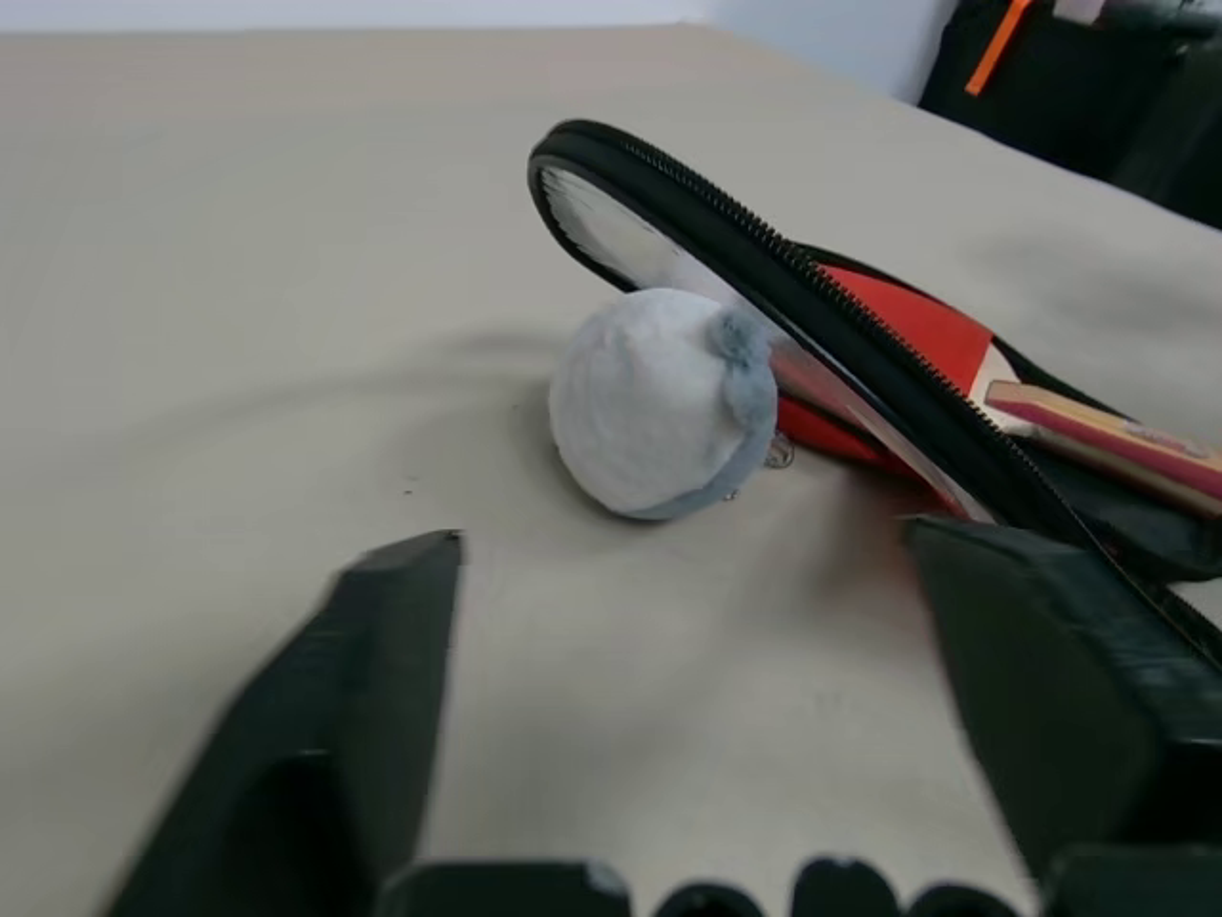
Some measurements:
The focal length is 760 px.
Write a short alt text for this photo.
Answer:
A gripper reaches toward a fuzzy ball beside an open zippered case on a pale surface.
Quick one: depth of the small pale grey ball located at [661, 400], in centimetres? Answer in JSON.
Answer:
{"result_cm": 19.3}
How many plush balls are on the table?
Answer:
There is one plush ball on the table.
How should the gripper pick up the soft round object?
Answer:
Squeeze it gently from both sides.
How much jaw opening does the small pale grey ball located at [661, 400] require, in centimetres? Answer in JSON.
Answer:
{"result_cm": 6.5}
